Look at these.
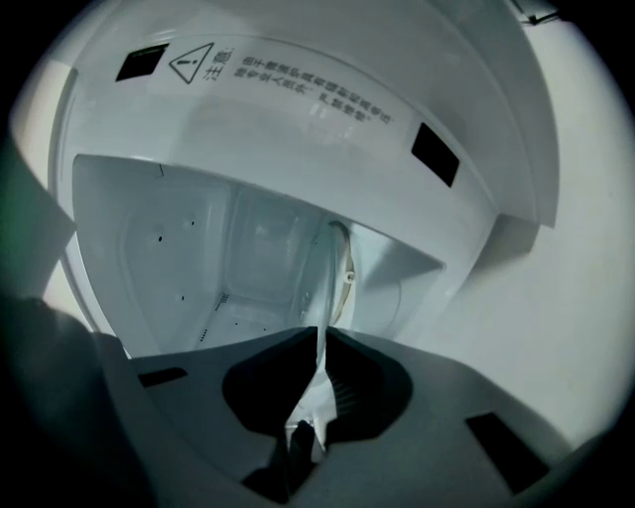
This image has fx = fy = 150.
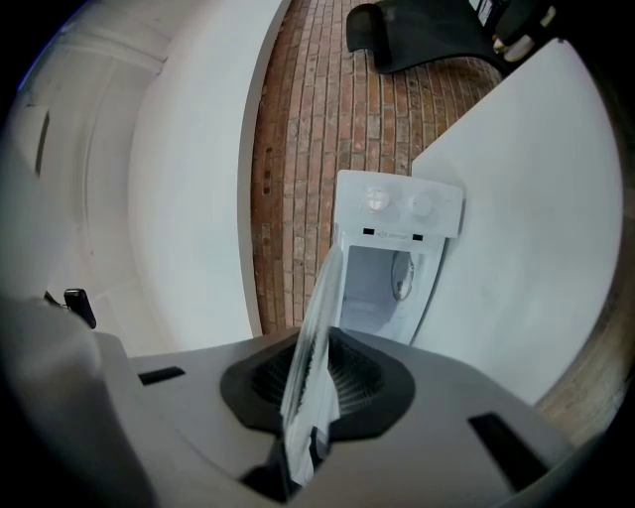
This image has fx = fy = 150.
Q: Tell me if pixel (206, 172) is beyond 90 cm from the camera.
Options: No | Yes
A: No
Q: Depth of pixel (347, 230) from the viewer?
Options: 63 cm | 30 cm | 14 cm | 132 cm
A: 30 cm
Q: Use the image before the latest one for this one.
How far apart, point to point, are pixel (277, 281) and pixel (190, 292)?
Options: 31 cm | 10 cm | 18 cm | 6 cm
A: 18 cm
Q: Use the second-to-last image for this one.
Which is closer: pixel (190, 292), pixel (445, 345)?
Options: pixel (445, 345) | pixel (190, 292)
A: pixel (445, 345)
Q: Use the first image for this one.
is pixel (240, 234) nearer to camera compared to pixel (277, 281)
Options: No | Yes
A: Yes
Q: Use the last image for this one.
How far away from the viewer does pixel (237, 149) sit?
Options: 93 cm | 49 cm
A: 49 cm
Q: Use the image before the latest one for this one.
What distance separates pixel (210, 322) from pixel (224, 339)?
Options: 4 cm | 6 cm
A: 4 cm
